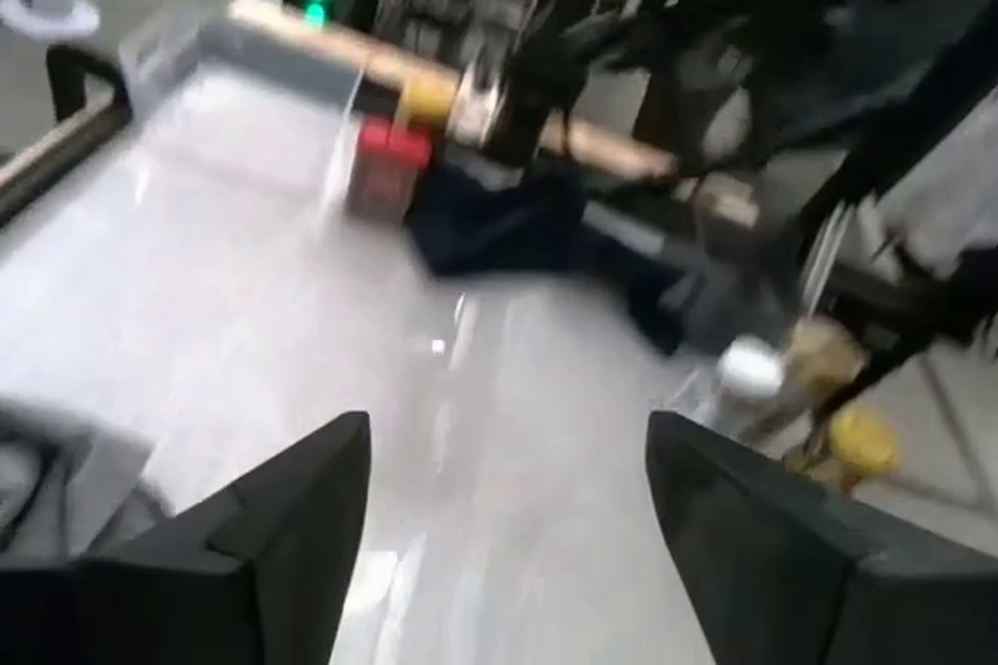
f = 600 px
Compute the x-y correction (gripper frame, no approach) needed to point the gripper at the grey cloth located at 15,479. It's 8.6 in left and 4.0 in down in the gripper's frame.
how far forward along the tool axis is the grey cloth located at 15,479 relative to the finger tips Still 5.5 in.
